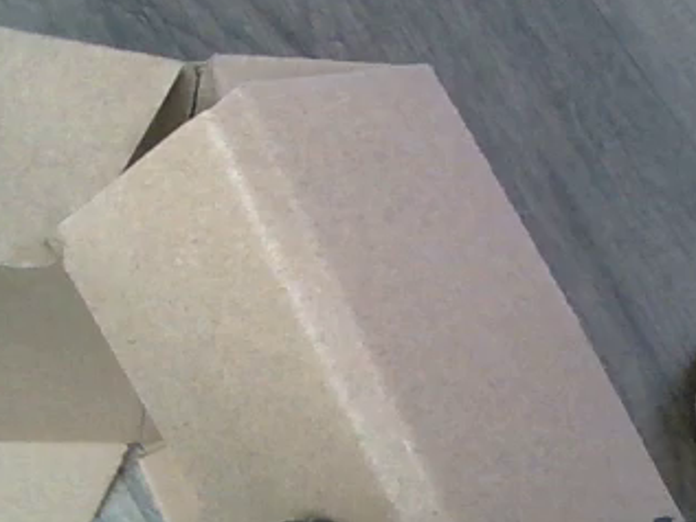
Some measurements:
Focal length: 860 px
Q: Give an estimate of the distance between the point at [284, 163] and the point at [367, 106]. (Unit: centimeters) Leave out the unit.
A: 2.1
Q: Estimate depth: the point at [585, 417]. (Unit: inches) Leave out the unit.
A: 4.2
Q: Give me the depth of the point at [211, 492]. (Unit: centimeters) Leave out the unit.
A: 10.7
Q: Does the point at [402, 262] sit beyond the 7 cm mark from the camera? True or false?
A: True
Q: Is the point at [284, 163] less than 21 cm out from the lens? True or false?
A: True
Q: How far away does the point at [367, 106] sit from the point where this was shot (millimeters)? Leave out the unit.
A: 114
